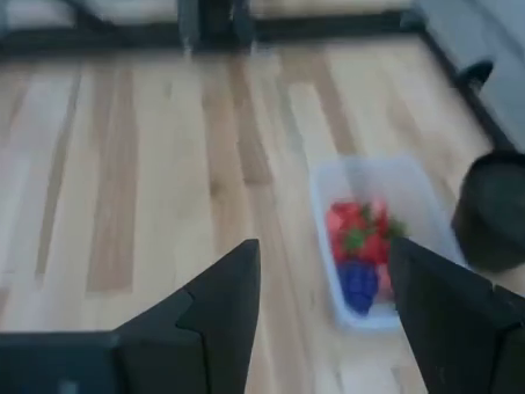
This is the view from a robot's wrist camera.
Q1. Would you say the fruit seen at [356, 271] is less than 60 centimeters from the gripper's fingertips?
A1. yes

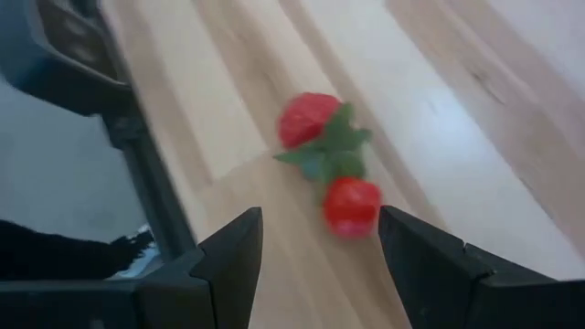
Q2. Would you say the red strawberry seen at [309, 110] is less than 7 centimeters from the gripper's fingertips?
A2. yes

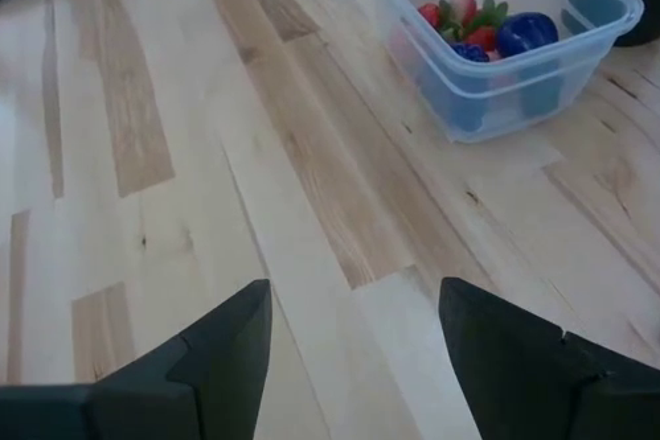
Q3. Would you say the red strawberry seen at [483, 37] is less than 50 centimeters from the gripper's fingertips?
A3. yes

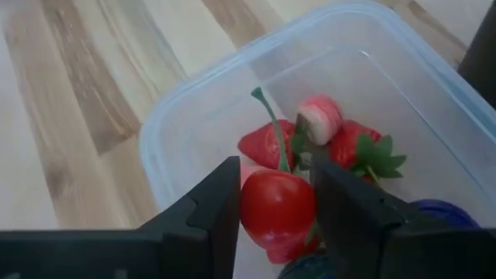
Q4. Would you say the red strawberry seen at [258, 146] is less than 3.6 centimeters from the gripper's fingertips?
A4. no

